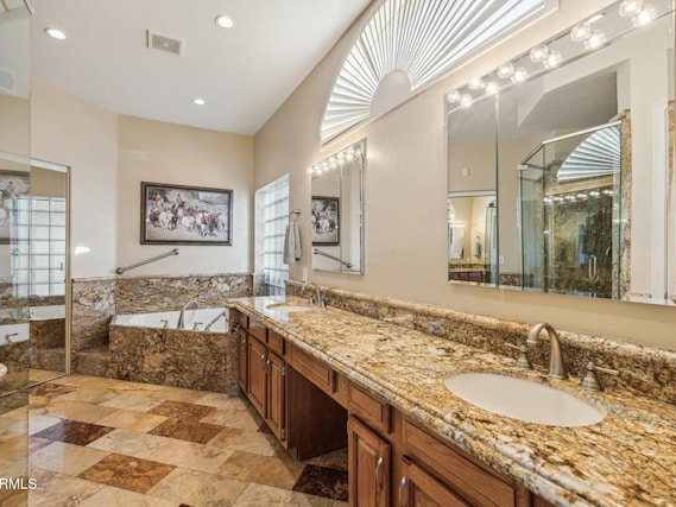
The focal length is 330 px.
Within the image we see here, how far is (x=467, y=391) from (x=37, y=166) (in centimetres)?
418

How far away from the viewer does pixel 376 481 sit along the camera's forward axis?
1.14 m

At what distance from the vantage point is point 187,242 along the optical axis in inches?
167

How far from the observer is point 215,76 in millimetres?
3036

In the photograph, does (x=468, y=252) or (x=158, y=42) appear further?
(x=158, y=42)

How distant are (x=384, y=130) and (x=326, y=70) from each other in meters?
1.03

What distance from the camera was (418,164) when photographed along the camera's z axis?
183 centimetres

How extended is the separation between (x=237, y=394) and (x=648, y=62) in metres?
3.22

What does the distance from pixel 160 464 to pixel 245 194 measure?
338cm

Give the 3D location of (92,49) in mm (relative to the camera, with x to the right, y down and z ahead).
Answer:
(-1981, -1644, 2640)

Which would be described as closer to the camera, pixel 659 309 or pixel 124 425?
pixel 659 309

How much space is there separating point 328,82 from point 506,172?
183 cm

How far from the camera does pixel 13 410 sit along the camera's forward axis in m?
1.24

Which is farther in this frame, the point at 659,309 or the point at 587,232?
the point at 587,232

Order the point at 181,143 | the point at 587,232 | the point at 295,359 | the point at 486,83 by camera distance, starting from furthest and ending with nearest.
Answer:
the point at 181,143
the point at 295,359
the point at 486,83
the point at 587,232

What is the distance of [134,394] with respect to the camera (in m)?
2.97

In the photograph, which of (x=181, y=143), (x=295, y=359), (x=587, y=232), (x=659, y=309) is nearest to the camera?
(x=659, y=309)

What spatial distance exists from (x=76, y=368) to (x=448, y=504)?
4026 millimetres

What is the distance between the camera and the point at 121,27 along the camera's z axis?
7.84 feet

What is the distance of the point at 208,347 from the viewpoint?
307 cm

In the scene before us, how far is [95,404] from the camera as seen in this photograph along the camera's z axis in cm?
277

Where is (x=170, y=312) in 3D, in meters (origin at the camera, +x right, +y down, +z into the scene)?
(-2.05, 0.73, 4.02)

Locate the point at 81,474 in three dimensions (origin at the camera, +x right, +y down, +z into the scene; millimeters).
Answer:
(-1479, 1273, 1888)
